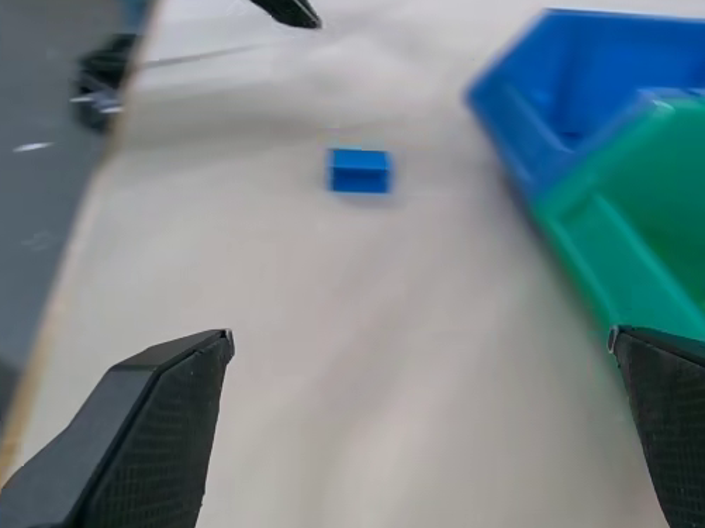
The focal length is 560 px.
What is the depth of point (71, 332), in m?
0.199
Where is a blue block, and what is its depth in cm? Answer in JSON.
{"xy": [358, 171], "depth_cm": 27.5}
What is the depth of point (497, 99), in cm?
29.4
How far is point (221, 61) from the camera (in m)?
0.393
